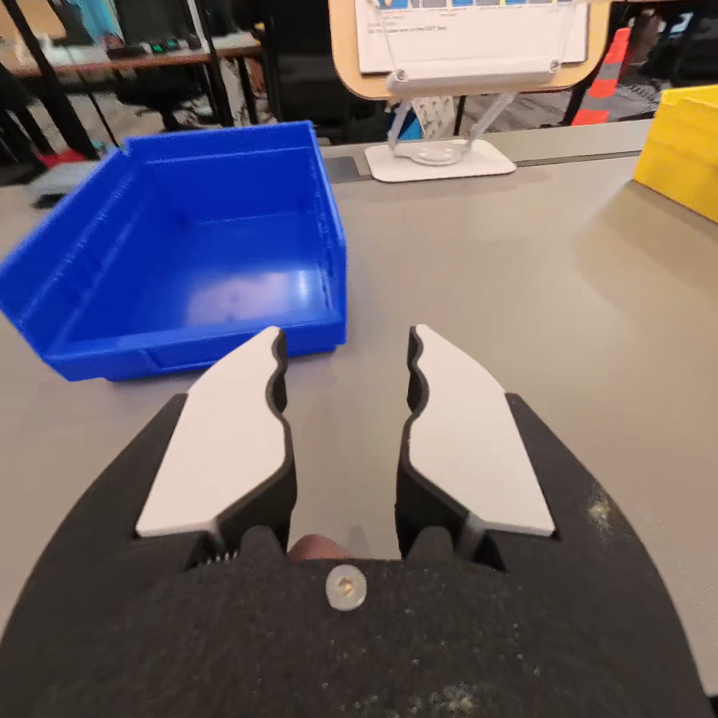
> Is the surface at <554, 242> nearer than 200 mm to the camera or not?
nope
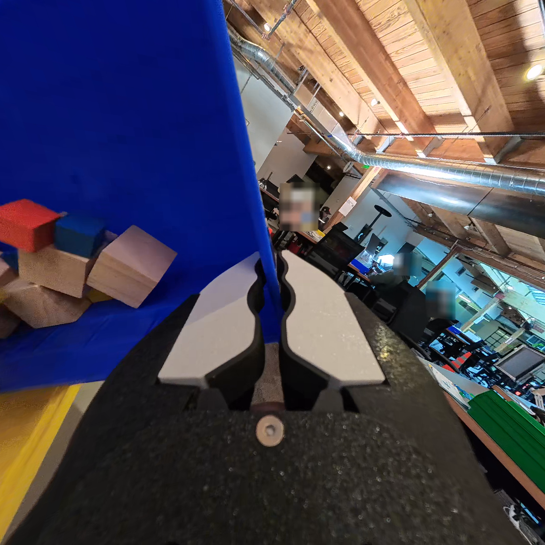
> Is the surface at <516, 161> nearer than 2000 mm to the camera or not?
nope
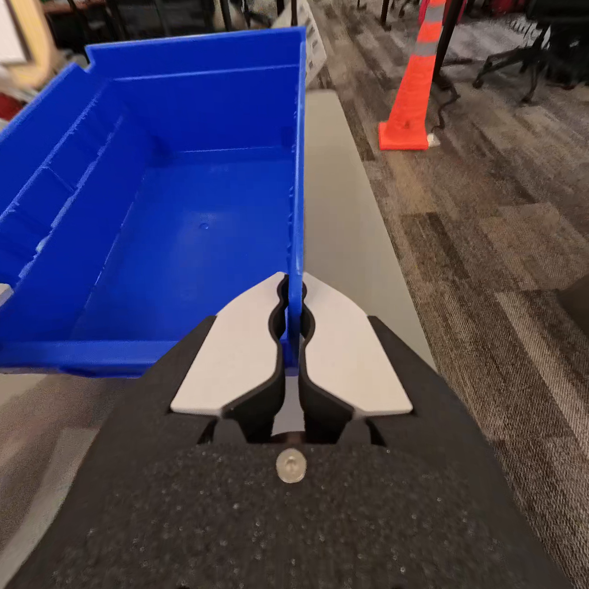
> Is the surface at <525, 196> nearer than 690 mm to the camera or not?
nope
